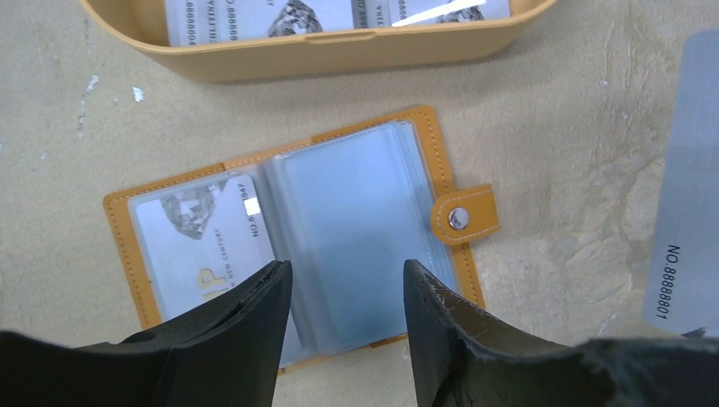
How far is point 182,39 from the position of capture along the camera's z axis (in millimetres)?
147

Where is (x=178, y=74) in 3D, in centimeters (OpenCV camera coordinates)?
(-8.8, -6.3, 17.1)

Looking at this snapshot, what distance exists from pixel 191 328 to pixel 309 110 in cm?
12.0

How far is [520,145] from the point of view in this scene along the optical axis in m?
0.175

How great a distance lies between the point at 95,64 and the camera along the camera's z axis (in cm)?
16.9

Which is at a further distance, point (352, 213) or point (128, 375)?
point (352, 213)

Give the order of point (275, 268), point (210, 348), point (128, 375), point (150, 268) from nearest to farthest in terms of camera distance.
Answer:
point (128, 375) < point (210, 348) < point (275, 268) < point (150, 268)

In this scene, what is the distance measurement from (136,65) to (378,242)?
5.53 inches

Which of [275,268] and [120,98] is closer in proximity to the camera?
[275,268]

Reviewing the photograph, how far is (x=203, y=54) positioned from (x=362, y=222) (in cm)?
9.1

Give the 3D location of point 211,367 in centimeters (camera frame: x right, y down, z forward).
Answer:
(-3.0, 3.1, 7.0)

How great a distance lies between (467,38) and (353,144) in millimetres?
62

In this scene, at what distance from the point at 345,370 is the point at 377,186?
0.299 feet

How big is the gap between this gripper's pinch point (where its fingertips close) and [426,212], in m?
0.045

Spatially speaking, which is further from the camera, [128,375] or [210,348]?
[210,348]

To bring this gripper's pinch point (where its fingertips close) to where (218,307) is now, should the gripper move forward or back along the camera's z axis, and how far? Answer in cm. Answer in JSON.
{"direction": "back", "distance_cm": 5.6}

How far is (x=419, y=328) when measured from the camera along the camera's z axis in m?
0.106

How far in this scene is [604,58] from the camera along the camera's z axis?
17.4 cm

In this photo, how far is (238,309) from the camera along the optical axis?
9.1 cm

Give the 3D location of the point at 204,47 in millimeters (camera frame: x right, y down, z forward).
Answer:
(-57, -56, 127)

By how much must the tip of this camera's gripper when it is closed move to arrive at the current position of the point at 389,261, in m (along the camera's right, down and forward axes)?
(0.019, 0.000, 0.017)

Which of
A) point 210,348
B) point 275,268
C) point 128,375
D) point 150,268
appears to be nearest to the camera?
point 128,375

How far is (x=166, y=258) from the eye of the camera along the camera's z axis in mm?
163

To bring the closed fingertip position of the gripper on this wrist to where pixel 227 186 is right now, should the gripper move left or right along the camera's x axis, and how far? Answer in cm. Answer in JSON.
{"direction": "left", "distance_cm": 5.4}

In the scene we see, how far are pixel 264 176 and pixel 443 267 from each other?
92mm

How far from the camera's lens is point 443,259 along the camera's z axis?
17.0cm

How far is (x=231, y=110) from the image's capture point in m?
0.172
